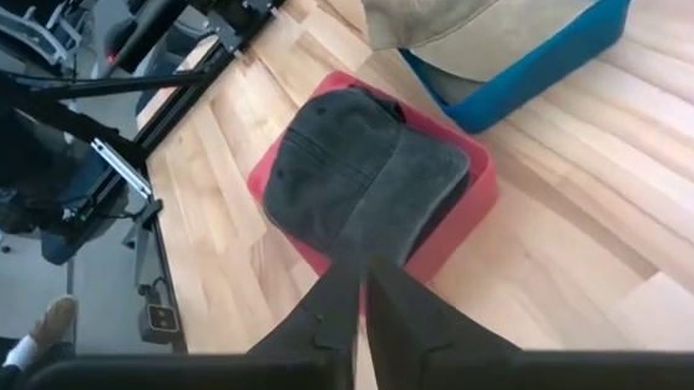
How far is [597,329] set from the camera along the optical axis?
12.29 inches

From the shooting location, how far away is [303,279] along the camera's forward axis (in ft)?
1.58

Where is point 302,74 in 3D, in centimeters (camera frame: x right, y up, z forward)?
(-7.2, 19.3, 64.5)

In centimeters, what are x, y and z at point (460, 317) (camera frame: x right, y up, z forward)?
(2.0, -2.1, 7.1)

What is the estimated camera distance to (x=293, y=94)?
2.090 feet

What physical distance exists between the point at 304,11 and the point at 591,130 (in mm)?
521

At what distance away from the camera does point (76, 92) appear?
2.288 feet

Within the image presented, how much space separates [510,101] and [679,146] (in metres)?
0.13

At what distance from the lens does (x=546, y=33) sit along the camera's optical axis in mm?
358

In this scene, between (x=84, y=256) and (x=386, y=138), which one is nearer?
(x=386, y=138)

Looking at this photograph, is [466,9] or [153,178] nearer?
[466,9]

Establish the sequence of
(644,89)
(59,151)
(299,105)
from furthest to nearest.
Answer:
(59,151) → (299,105) → (644,89)

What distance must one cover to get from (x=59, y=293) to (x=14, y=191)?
2.36 metres

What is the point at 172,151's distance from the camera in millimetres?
783

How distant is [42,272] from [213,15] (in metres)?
3.06

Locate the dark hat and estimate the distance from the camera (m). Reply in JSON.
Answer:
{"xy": [359, 175], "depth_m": 0.370}

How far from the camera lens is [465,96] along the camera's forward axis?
0.41 meters

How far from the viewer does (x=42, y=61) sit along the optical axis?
3427 millimetres
